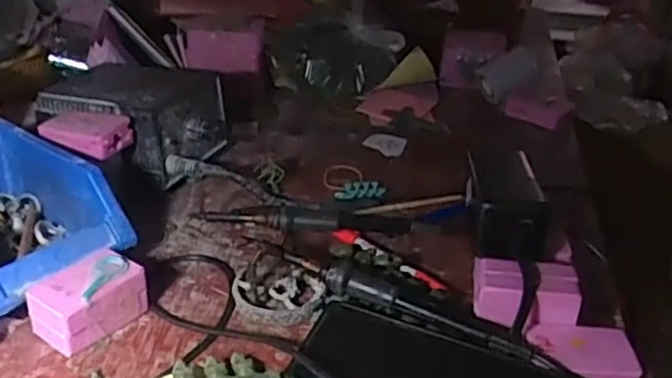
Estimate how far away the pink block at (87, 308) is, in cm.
48.4
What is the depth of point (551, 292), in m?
0.48
